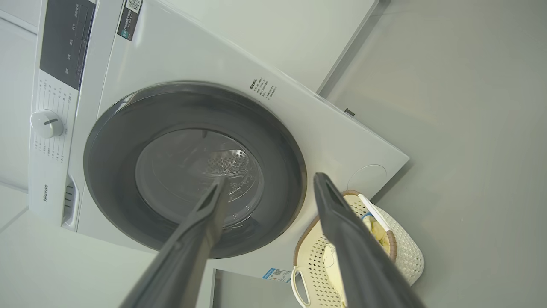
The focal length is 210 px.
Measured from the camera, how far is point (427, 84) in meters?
0.627

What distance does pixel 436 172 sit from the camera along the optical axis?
0.497 metres

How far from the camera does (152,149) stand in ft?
1.513

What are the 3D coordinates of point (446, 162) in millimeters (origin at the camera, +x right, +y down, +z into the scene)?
(408, 21, 487)

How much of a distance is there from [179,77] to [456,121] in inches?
24.99

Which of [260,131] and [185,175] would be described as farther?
[185,175]

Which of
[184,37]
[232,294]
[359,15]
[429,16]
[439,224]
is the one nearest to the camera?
[184,37]

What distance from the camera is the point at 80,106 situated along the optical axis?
15.41 inches

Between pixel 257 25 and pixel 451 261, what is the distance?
100.1 centimetres

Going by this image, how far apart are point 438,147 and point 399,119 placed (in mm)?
173

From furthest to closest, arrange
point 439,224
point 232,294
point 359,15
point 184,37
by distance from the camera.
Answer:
point 232,294
point 359,15
point 439,224
point 184,37

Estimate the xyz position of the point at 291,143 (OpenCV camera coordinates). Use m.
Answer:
(0.038, -0.020, 0.426)

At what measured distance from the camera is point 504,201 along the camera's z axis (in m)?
0.367

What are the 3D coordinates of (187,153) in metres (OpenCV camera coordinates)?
(-0.200, 0.000, 0.499)

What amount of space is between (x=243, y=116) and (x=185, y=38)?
16.0 cm

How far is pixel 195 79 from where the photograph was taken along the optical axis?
38.8 centimetres

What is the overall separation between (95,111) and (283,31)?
0.799 metres

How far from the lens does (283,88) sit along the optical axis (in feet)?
1.345

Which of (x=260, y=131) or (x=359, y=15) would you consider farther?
(x=359, y=15)

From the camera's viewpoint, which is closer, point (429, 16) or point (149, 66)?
point (149, 66)

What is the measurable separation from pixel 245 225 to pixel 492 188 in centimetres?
53.7

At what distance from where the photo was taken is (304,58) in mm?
988

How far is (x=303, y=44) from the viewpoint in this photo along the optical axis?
96.0cm
